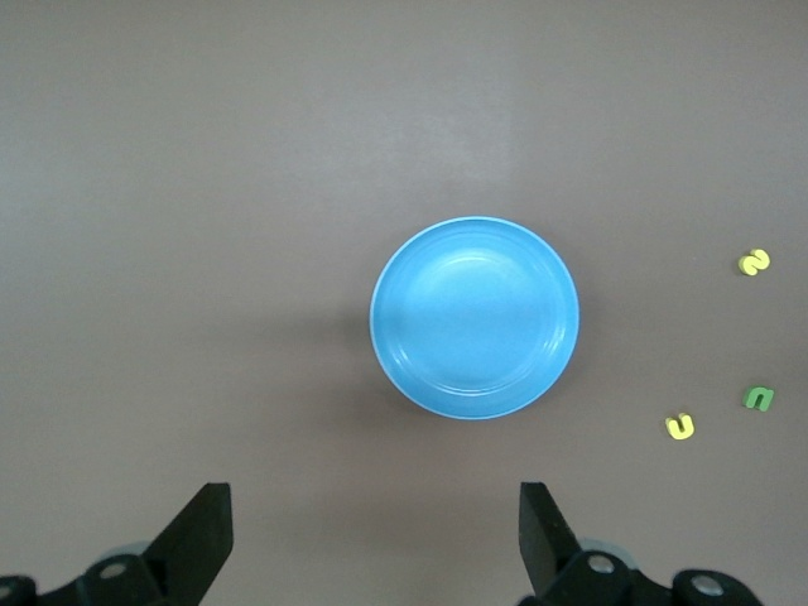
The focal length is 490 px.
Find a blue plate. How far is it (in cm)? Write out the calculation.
Location: (475, 302)
Edges: (370, 318), (577, 318)
Size in pixels = 577 − 370 = 207 px
True size ≈ 19.6 cm
Depth = focal length × true size / size in pixels = 490 × 19.6 / 207 = 46.4 cm
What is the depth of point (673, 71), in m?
0.444
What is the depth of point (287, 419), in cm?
50.3
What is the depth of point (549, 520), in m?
0.124
